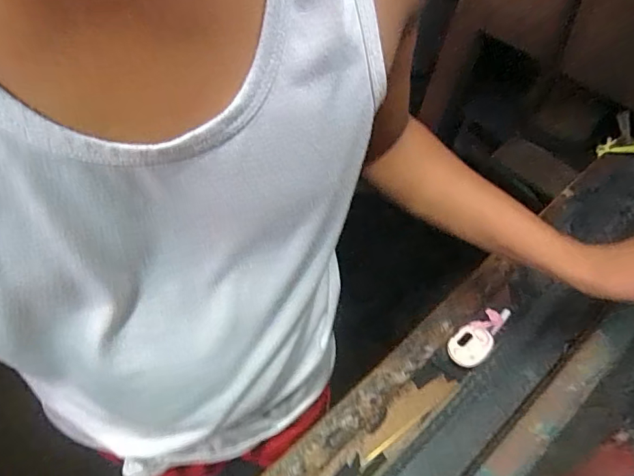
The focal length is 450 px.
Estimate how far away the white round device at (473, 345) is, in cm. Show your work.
Endpoints: (453, 362), (487, 329)
Actual span ≈ 5.9 cm
Span in pixels = √((487 - 453)² + (362 - 329)²) = 47 px
Distance = focal length · actual span / span in pixels = 450 · 5.9 / 47 = 56.5 cm
